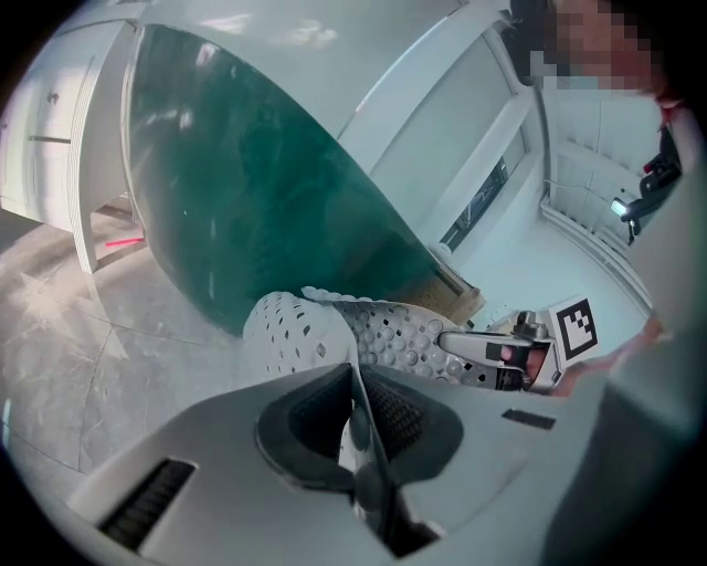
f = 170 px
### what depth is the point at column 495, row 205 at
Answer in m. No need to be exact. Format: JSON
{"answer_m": 1.6}

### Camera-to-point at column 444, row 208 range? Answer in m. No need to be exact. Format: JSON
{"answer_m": 1.3}

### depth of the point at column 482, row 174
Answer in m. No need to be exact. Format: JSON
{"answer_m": 1.1}

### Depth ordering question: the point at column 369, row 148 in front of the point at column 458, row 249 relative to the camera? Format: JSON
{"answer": true}

